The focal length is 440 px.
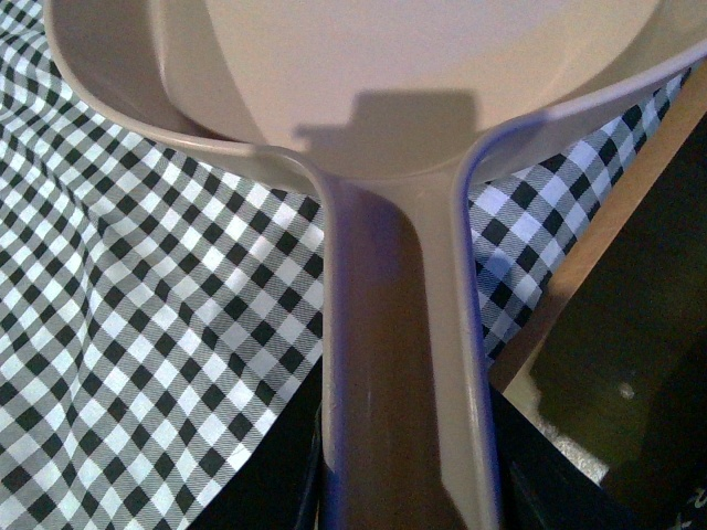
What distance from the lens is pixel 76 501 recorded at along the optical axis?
0.227 metres

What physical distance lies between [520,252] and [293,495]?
0.173 m

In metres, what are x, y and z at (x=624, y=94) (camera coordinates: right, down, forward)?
(0.053, -0.035, 0.085)

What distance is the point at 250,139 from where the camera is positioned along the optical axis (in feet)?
0.590

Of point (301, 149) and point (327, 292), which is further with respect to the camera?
point (301, 149)

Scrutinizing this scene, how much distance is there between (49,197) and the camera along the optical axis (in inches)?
11.53

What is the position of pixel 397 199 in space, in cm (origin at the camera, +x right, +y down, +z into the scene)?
(1.1, -1.8, 10.7)

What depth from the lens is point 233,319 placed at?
227mm

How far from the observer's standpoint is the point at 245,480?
6.5cm

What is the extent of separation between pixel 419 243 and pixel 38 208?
301mm

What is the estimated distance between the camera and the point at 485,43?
170mm

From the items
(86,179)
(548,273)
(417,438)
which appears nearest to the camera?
(417,438)

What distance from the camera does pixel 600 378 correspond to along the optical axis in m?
0.628

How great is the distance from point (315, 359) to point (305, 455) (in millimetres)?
144

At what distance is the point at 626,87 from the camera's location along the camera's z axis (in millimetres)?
84

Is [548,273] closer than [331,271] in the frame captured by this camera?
No

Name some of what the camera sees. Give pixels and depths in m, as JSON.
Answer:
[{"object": "pan", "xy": [387, 66], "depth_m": 0.176}, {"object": "dustpan handle", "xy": [398, 366], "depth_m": 0.091}]

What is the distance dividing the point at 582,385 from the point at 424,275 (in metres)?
0.645
